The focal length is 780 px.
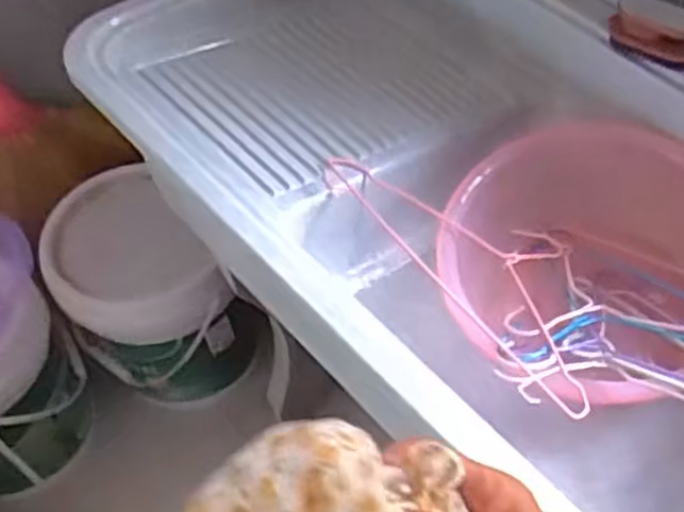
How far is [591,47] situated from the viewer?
931 millimetres

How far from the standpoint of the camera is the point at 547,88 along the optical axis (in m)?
0.993

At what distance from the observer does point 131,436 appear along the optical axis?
1502mm

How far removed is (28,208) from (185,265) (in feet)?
1.142

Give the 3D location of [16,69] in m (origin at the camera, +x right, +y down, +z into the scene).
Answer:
(-0.476, -0.279, 1.293)

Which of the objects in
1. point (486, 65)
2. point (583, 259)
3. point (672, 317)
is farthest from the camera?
point (486, 65)

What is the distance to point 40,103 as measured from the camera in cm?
133.4

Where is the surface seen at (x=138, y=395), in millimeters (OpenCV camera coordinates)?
(-357, 256, 1493)

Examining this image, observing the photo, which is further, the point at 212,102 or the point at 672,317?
the point at 212,102

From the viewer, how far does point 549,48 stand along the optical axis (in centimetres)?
99.4

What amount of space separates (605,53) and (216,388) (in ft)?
3.108

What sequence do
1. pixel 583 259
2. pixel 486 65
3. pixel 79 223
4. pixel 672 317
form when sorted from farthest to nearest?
pixel 79 223 → pixel 486 65 → pixel 583 259 → pixel 672 317

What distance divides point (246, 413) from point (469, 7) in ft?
2.793

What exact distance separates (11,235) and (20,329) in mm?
144

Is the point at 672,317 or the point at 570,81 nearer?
the point at 672,317

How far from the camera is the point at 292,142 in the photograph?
908 millimetres

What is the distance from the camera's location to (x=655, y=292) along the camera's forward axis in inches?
33.54

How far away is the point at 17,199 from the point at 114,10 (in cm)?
53.6

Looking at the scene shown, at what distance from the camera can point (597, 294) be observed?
883 millimetres

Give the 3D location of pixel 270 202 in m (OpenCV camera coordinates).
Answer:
(-0.069, -0.055, 0.841)

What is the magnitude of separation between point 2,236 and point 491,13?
78.6 centimetres

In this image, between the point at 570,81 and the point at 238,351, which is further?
the point at 238,351

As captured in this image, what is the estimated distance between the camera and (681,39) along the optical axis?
2.819ft
